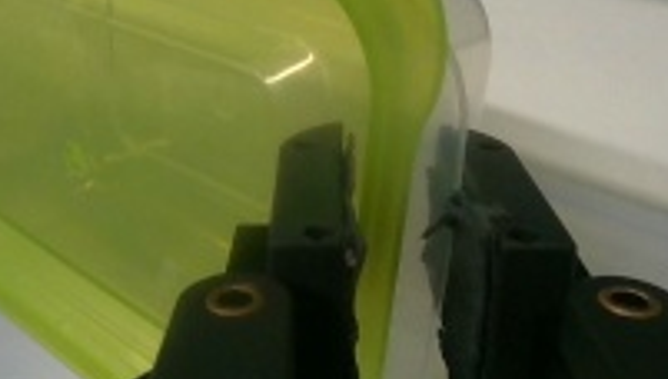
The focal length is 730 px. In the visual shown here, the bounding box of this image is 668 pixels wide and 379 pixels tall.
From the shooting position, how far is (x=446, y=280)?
0.298 ft

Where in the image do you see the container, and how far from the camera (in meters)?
[114, 74], 0.163 meters

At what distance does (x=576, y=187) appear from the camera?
0.233 metres

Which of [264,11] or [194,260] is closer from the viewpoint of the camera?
[264,11]

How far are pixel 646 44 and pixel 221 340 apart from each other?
0.706 feet

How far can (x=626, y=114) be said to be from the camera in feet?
0.748

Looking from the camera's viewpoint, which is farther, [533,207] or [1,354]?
[1,354]

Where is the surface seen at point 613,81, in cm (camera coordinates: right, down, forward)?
(9.1, -3.5, 23.5)

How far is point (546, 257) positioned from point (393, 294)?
2.8 cm

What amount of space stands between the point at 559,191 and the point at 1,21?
0.171 m

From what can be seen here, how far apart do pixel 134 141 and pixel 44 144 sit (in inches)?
1.13

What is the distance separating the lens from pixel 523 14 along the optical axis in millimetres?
260

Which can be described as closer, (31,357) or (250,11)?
(250,11)

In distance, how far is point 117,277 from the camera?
0.612ft

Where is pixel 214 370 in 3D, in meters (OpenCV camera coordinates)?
(-0.010, 0.015, 0.062)

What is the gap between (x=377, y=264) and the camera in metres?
0.098

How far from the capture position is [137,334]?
185 millimetres

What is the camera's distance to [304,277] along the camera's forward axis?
0.078 metres
